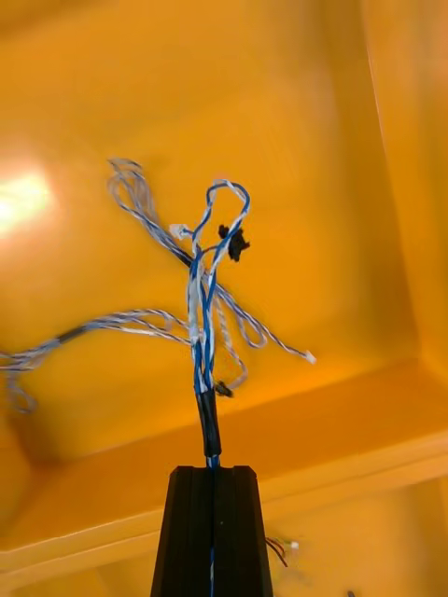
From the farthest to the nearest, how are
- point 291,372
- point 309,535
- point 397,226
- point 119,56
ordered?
point 309,535
point 291,372
point 397,226
point 119,56

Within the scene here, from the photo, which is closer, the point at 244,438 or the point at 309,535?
the point at 244,438

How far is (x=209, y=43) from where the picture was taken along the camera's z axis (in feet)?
0.66

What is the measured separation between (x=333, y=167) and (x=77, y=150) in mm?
153

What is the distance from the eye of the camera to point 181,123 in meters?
0.21

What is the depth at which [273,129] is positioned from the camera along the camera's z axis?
21.4 cm

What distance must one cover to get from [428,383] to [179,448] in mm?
173

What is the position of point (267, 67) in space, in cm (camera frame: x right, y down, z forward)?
(2.9, -12.9, 20.5)

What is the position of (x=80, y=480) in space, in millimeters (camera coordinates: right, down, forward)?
(-97, 131, 262)

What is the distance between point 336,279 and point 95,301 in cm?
15.9

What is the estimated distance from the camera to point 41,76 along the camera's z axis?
204 mm

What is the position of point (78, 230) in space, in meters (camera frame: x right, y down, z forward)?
(-0.085, -0.042, 0.229)

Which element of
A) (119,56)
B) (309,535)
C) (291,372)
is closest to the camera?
(119,56)

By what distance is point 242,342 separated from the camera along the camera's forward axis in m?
0.25

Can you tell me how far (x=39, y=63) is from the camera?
0.20 meters

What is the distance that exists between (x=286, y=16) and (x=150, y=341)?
0.683 feet

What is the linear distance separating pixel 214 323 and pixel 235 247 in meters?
0.05

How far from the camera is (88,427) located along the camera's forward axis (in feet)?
0.90

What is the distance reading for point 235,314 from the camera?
246mm

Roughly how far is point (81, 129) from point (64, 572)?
273 mm

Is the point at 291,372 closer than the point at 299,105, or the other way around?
the point at 299,105

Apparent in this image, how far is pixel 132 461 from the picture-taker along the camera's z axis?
26.3 centimetres

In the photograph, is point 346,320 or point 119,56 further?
point 346,320
